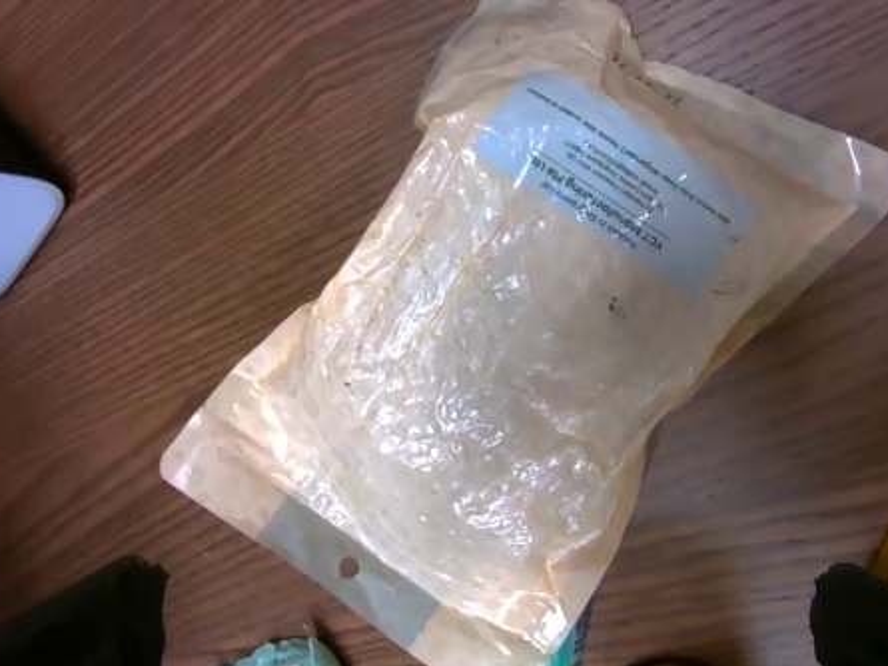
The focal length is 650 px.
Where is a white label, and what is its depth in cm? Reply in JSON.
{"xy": [611, 170], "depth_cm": 18.4}
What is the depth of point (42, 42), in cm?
26.7
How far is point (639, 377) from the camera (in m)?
0.199
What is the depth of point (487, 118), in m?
0.180
